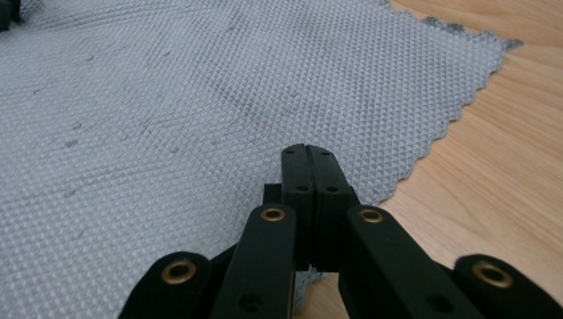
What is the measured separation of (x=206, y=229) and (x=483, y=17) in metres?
0.186

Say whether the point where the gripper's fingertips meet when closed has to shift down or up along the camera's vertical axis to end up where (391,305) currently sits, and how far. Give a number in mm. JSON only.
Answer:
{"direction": "down", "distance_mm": 19}

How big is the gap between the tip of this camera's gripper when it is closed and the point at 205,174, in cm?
4.0

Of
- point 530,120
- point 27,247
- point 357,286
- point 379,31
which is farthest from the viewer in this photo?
point 379,31

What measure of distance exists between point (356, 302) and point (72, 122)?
13.7 cm

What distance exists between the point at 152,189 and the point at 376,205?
8.7cm

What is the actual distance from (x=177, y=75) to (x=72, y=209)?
7.5cm

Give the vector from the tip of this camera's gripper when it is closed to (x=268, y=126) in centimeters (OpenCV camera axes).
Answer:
(-1.4, -2.1, 1.4)

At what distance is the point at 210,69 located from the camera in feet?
0.472

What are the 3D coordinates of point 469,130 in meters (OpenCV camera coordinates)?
(0.082, -0.012, 0.125)

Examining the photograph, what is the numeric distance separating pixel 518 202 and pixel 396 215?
0.048 meters

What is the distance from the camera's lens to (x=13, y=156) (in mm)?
121

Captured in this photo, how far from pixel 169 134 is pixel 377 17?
0.426ft

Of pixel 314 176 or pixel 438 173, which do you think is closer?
pixel 314 176

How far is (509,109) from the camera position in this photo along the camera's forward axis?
13.0 centimetres

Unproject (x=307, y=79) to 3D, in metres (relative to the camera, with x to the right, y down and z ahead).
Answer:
(0.013, -0.039, 0.140)

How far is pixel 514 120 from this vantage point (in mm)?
127

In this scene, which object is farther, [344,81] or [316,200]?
[344,81]

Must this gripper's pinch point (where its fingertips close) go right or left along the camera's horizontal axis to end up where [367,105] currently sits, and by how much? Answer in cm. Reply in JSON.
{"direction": "right", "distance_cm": 3.1}

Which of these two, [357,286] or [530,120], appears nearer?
[357,286]

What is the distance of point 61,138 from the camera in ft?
0.410

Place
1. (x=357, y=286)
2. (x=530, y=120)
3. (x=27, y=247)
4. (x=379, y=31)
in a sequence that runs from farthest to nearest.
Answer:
1. (x=379, y=31)
2. (x=530, y=120)
3. (x=27, y=247)
4. (x=357, y=286)

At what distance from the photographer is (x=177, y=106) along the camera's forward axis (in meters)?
0.133

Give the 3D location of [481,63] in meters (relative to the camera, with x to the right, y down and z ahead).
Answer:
(0.101, -0.048, 0.144)

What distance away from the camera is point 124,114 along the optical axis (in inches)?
5.15

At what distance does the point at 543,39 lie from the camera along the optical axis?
6.04 inches

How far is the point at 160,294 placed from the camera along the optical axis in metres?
0.050
